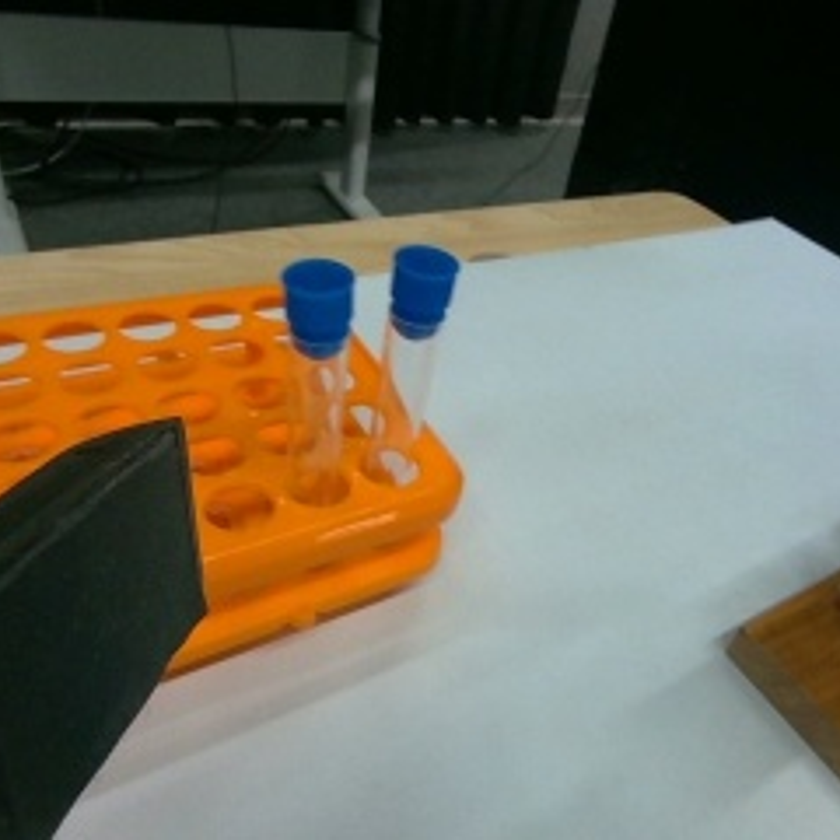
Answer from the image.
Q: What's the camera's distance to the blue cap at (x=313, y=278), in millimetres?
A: The blue cap at (x=313, y=278) sits about 173mm away.
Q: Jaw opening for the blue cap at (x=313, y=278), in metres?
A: Maybe 0.014m.
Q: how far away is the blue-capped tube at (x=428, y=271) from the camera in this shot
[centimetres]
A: That's 18.8cm.
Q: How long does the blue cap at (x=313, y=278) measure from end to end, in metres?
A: It's 0.022m long.
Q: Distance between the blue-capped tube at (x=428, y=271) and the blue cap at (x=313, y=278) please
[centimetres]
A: ~2.9cm
